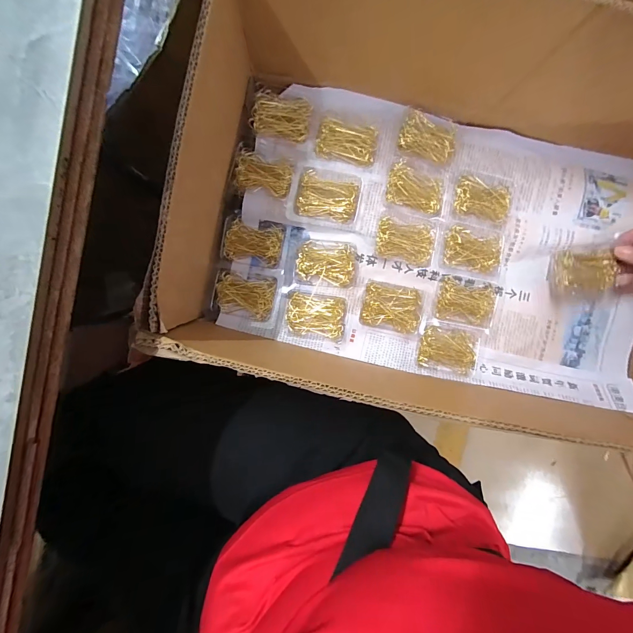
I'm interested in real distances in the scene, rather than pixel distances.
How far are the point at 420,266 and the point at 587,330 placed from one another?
0.249 m

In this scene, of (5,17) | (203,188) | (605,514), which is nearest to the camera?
(5,17)

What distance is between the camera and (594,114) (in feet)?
1.148

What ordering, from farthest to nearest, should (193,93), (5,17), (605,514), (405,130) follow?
(605,514)
(405,130)
(193,93)
(5,17)

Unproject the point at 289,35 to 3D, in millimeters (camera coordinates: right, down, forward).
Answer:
(-27, -277, 320)

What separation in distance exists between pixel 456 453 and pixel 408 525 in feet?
2.998

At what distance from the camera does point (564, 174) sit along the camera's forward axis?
0.422 metres

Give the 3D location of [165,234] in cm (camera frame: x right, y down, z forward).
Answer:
(-11.8, -6.4, 25.3)

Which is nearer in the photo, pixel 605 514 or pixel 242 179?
pixel 242 179

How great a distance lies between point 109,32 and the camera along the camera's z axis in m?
0.190

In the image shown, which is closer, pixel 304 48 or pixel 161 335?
pixel 161 335

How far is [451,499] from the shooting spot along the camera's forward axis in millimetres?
317

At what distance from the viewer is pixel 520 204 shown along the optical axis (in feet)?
1.402

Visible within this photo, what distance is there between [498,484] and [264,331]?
3.525ft

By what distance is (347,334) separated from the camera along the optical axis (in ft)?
1.384

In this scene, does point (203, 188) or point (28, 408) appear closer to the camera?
point (28, 408)

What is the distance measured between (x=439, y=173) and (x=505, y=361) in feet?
0.859

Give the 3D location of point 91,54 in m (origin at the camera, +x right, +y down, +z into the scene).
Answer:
(-0.126, -0.147, 0.183)

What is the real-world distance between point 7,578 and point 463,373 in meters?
0.447

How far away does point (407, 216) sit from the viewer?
0.413m

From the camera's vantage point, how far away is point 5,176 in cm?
17.8

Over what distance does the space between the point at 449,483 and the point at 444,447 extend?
32.22 inches

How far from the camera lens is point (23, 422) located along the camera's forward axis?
0.195 meters
